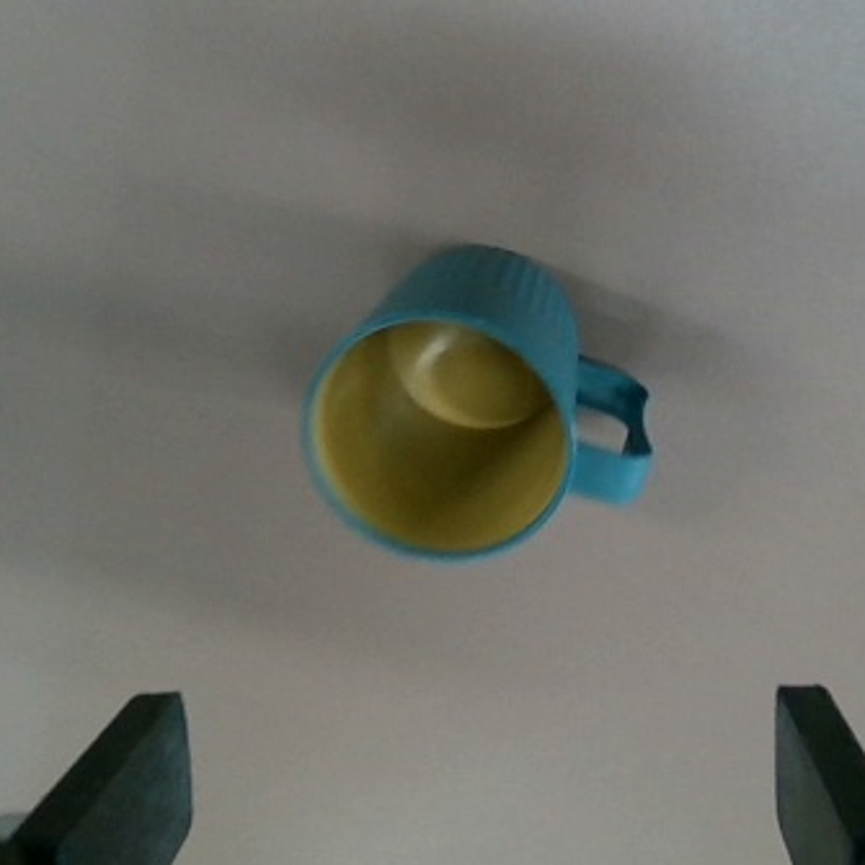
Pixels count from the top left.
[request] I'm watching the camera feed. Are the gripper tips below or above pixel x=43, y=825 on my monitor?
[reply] In the 2D image, the gripper tips are above pixel x=43, y=825.
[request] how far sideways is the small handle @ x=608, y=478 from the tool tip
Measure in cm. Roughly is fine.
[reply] From here, 3 centimetres to the right.
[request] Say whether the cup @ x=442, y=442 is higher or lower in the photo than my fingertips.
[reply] The cup @ x=442, y=442 is higher in the photo.
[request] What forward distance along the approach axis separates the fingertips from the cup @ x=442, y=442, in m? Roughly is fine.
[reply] Close to 0.23 metres.
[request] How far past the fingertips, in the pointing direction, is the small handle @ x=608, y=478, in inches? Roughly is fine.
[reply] It's 7 inches.
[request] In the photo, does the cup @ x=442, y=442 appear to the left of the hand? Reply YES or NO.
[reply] YES
